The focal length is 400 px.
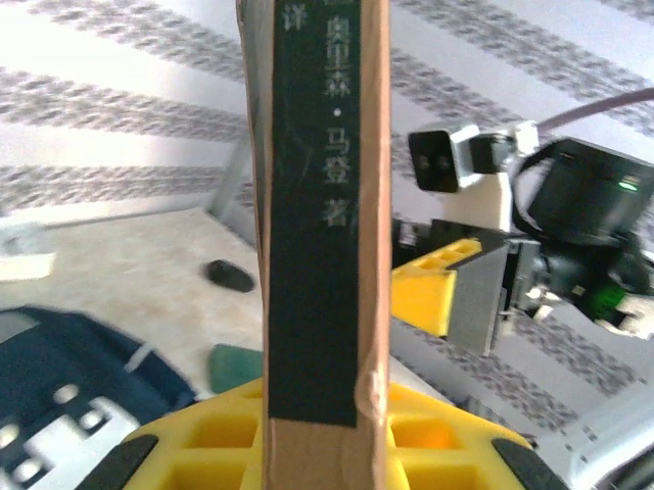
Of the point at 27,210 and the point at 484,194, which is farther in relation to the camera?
the point at 27,210

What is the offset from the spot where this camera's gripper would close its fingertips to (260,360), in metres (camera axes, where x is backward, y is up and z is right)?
(-0.494, -0.130, -0.089)

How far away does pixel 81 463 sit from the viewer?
1.101 ft

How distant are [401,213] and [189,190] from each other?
0.467m

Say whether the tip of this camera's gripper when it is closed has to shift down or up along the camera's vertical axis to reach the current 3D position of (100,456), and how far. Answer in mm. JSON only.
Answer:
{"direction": "down", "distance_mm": 148}

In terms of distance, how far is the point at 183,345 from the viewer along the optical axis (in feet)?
1.877

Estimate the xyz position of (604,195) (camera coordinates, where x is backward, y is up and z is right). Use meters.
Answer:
(-0.251, 0.034, 0.180)

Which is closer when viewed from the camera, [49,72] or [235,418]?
[235,418]

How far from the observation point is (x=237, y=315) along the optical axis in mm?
686

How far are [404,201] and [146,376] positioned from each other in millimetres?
558

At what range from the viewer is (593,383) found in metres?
0.735

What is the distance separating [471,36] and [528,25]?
8.3 cm

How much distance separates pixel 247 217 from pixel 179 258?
281 mm

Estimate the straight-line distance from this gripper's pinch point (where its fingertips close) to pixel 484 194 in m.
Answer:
0.187

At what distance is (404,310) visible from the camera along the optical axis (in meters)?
0.190

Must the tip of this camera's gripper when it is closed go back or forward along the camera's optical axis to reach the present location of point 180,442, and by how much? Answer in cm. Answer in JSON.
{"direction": "back", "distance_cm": 3.1}

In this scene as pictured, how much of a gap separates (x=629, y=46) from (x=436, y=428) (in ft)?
2.394

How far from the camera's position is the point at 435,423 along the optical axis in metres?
0.071

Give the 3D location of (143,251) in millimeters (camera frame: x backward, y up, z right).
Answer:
(-706, -6, -311)

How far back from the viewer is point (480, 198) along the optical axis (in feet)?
0.792

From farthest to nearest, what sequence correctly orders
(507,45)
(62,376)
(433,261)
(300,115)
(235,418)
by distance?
(507,45), (62,376), (433,261), (235,418), (300,115)

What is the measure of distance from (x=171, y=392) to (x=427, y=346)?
0.579 m

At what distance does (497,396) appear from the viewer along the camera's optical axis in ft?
2.679

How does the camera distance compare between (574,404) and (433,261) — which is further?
(574,404)

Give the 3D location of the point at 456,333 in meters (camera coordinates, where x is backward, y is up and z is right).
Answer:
(-0.192, -0.041, 0.065)

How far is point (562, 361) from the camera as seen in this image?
2.462 ft

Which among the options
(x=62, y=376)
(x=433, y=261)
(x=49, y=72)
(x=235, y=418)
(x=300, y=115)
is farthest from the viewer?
(x=49, y=72)
